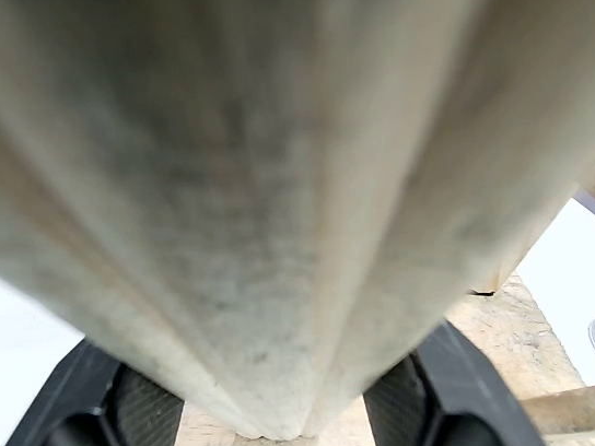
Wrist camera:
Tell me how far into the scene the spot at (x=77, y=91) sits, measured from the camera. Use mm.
33 millimeters from the camera.
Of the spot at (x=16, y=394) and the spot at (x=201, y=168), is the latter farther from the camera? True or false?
False
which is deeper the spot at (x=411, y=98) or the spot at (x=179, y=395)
the spot at (x=179, y=395)
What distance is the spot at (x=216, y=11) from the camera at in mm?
The camera is 30 millimeters from the spot at (x=216, y=11).
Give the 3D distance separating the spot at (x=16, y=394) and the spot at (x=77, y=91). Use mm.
Around 212 millimeters.
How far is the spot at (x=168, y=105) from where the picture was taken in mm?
Looks like 34 millimeters.
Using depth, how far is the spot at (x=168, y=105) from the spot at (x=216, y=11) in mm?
The distance is about 10 millimeters.
